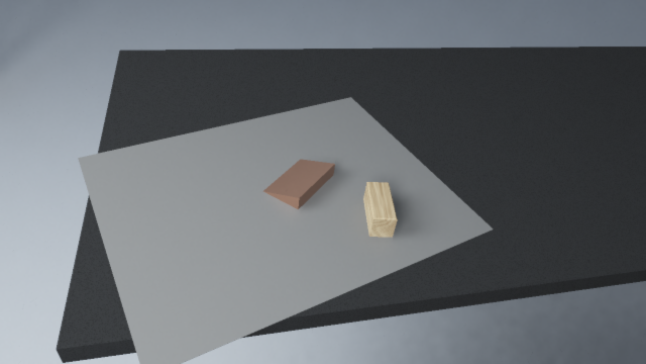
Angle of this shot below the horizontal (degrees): 41 degrees
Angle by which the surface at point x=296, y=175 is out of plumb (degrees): 70 degrees
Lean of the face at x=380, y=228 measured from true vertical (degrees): 0 degrees
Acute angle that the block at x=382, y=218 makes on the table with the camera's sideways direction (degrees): 87 degrees
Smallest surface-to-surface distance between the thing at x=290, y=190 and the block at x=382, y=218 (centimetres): 5.9 centimeters
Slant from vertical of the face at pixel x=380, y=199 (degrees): 90 degrees
